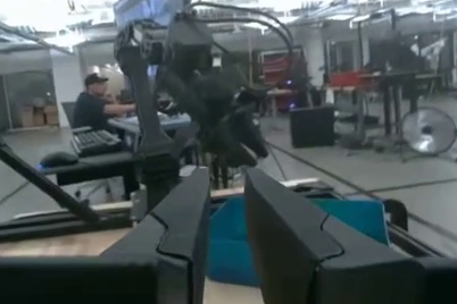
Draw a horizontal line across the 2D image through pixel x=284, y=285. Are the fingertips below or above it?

above

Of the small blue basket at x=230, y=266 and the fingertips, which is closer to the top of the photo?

the fingertips

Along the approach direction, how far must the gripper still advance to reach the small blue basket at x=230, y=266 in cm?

approximately 30.9 centimeters

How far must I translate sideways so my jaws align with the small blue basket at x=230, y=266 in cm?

right 4.0 centimeters

